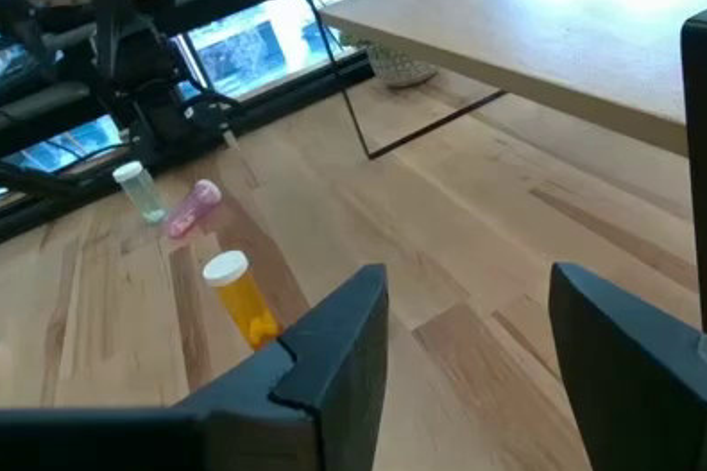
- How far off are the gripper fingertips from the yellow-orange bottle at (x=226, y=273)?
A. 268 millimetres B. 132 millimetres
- A. 268 millimetres
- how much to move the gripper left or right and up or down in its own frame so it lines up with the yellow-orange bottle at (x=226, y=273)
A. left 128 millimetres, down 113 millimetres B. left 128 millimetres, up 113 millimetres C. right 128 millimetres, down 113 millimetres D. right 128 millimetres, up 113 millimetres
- A. left 128 millimetres, down 113 millimetres
